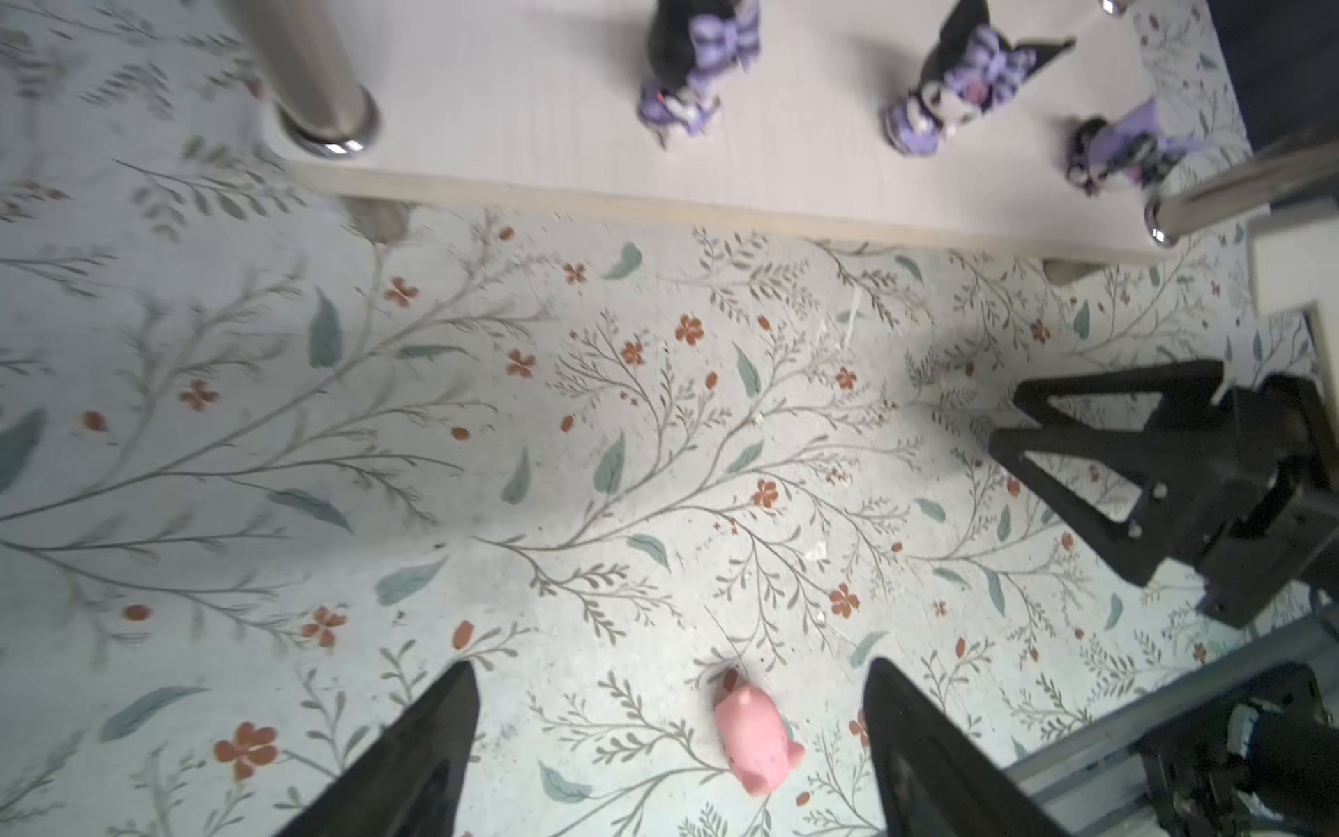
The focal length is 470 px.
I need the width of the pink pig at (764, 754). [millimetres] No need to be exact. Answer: I'd estimate 30 millimetres.
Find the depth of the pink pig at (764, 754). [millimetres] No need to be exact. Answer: 217 millimetres or so.
